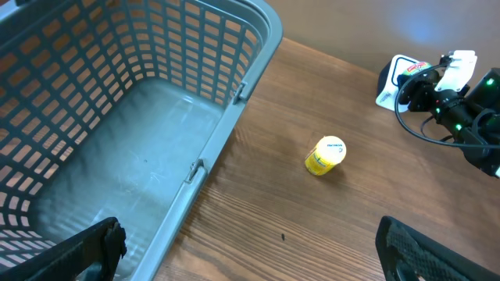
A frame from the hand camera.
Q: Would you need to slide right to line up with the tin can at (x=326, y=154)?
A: Yes.
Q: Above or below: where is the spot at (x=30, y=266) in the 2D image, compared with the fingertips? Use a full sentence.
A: In the 2D image, the spot at (x=30, y=266) is below the fingertips.
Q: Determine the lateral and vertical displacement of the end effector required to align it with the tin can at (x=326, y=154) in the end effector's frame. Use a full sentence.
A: To center the tin can at (x=326, y=154) on the tool axis, the gripper moves 146 millimeters right and 166 millimeters down.
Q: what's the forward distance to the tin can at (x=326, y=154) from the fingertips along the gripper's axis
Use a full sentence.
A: The fingertips would draw even with the tin can at (x=326, y=154) after a forward move of 355 millimeters.
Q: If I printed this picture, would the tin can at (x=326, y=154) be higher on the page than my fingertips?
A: Yes.
